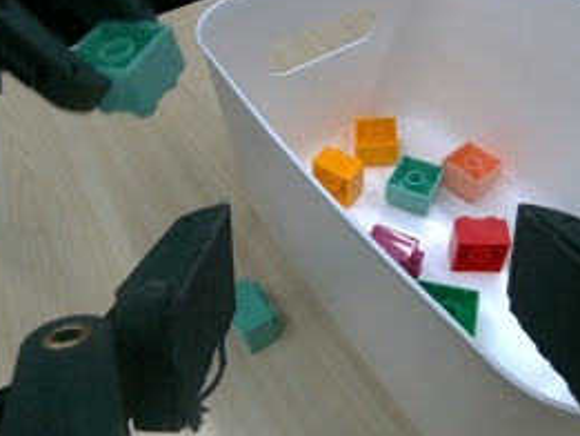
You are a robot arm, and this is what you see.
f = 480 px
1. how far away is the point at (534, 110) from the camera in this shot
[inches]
~11.5in.
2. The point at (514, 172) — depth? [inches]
~13.0in.
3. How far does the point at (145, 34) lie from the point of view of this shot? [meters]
~0.189m.
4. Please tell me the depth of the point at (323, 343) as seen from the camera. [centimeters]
~29.3cm.
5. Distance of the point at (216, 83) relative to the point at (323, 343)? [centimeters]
~16.2cm.
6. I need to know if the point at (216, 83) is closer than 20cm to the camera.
Nope.
